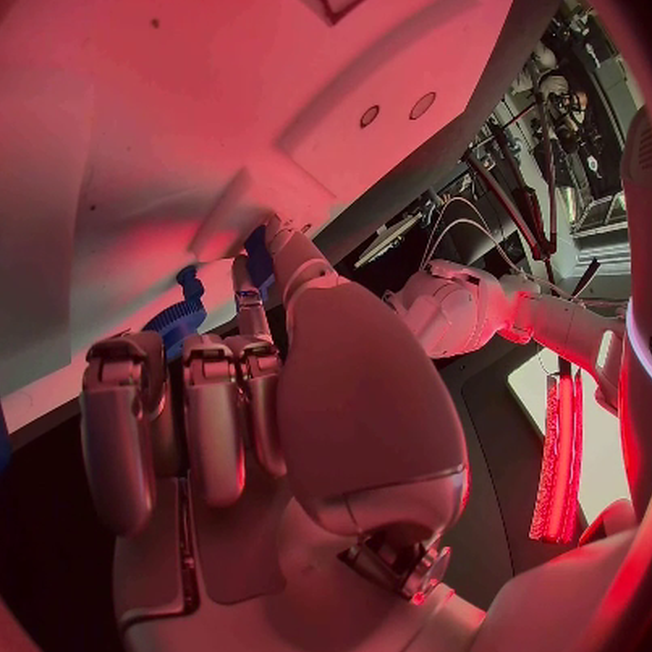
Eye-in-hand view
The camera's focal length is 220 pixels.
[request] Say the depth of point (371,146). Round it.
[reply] 0.12 m
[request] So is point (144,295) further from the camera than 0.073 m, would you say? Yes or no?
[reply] yes
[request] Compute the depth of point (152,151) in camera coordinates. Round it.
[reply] 0.04 m
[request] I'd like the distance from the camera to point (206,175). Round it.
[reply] 0.07 m
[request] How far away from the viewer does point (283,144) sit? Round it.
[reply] 0.08 m
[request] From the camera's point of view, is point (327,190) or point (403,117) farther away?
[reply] point (327,190)
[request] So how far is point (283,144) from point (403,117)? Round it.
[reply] 0.09 m
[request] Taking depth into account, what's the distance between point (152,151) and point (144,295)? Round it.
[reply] 0.08 m
